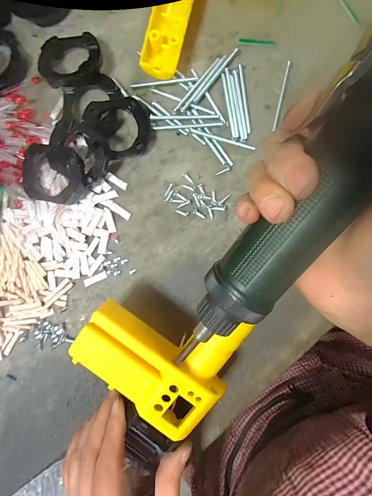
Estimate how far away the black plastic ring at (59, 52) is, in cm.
23.4
